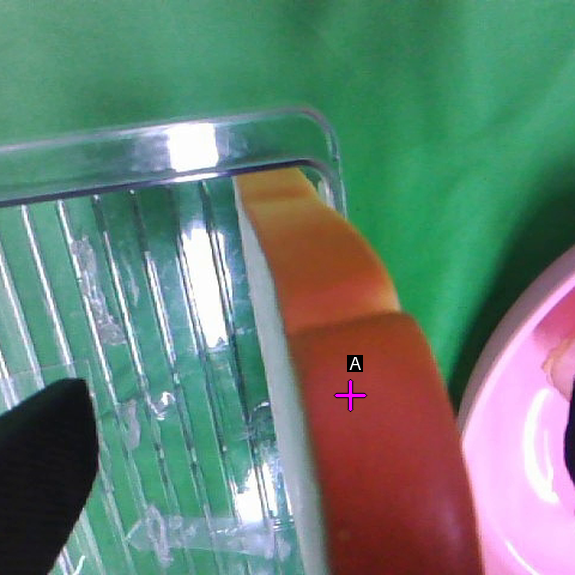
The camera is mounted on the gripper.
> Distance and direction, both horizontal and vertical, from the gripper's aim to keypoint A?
Right 0.002 m, then up 0.030 m
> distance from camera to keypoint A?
0.074 m
